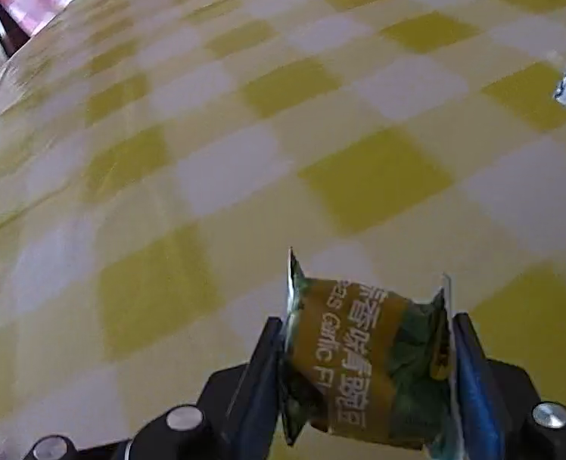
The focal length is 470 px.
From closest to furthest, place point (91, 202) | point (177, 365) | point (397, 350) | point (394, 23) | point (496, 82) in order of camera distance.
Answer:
point (397, 350)
point (177, 365)
point (496, 82)
point (91, 202)
point (394, 23)

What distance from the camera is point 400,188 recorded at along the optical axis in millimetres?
203

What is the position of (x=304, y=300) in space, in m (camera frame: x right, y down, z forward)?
(0.005, 0.017, 0.111)

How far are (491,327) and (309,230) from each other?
0.286 ft

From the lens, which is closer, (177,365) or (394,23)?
(177,365)

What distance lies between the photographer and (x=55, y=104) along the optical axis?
400 mm

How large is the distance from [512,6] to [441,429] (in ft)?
1.107

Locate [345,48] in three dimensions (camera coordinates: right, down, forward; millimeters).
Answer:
(41, -128, 310)

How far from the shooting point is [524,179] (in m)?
0.186

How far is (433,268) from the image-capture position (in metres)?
0.170

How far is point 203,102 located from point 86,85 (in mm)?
175

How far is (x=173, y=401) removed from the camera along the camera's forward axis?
16.4cm

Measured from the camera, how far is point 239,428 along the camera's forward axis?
0.257 feet

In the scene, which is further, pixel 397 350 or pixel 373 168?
pixel 373 168

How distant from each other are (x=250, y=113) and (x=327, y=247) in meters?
0.124

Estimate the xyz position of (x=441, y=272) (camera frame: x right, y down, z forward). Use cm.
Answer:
(5.9, 1.6, 16.7)

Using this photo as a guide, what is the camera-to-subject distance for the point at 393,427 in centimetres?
9.5

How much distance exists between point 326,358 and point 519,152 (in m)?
0.153

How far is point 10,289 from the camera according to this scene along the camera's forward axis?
235 mm

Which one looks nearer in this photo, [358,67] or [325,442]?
[325,442]

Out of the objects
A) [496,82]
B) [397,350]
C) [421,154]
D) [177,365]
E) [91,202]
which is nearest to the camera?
[397,350]

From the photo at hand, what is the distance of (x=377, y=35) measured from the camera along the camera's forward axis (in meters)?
0.314

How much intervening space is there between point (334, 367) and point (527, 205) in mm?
124
